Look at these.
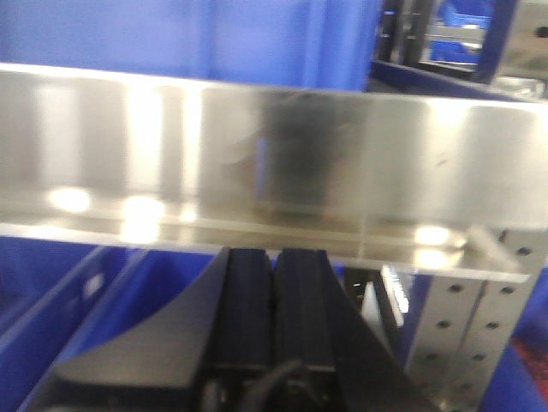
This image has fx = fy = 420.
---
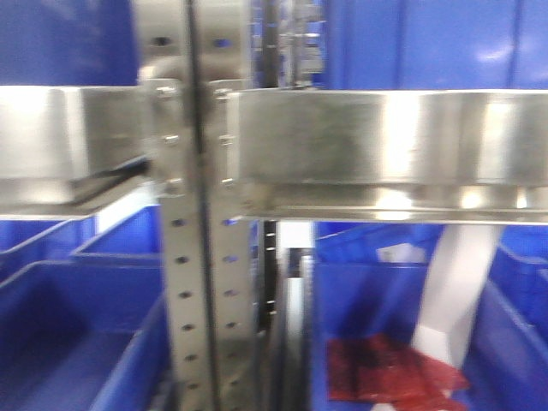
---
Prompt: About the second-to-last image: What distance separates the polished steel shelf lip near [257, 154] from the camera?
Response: About 221 millimeters.

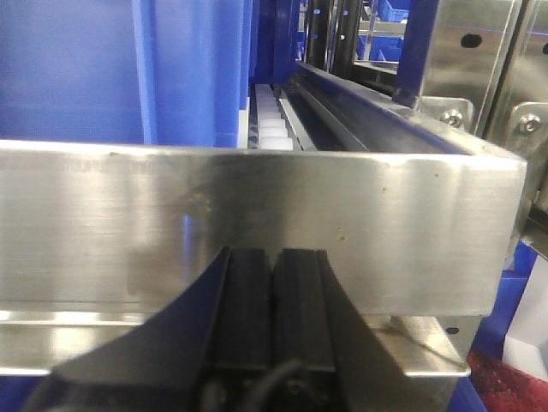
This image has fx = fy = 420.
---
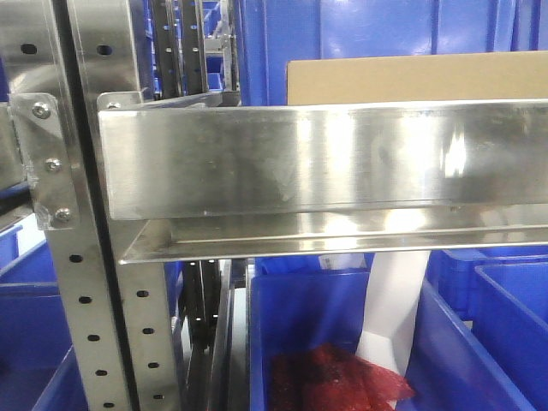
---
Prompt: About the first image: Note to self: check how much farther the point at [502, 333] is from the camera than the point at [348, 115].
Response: Depth difference is 232 millimeters.

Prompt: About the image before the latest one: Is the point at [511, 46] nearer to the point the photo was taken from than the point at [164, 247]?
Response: No.

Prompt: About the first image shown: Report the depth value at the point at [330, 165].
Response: 232 millimeters, roughly.

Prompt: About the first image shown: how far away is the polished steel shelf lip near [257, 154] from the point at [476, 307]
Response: Estimated: 322 millimeters.

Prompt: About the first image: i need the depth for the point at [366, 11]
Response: About 212 millimeters from the camera.

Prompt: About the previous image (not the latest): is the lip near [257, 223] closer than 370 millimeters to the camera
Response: Yes.

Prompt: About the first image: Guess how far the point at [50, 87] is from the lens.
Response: Somewhere near 200 millimeters.

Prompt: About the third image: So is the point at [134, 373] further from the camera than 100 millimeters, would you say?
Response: No.

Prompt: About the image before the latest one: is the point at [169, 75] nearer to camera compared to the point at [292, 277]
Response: No.

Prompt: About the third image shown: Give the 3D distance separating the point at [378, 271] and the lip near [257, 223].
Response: Around 56 millimeters.

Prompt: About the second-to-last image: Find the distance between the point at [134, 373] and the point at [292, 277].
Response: My estimate is 47 millimeters.

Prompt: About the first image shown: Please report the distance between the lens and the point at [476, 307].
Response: It's 421 millimeters away.

